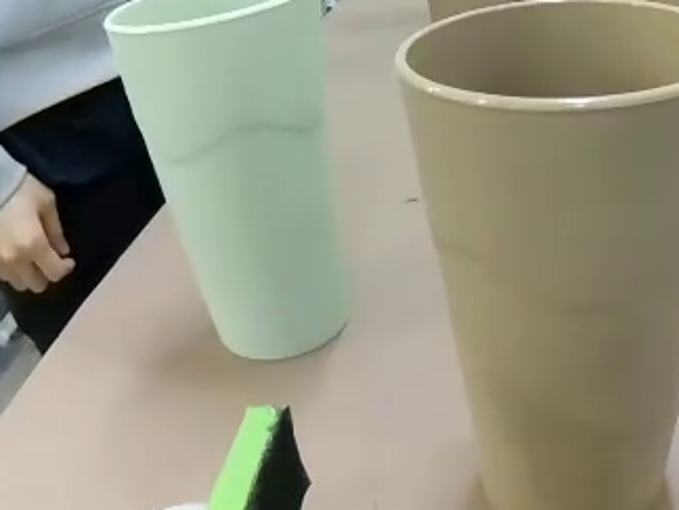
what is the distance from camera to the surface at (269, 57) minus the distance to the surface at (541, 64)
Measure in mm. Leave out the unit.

59

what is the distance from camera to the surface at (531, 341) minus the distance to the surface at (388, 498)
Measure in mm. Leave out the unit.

-84

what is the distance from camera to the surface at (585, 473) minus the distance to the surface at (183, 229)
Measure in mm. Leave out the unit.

-114

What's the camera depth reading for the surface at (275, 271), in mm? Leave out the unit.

324

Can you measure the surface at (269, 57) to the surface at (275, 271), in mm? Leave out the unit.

94

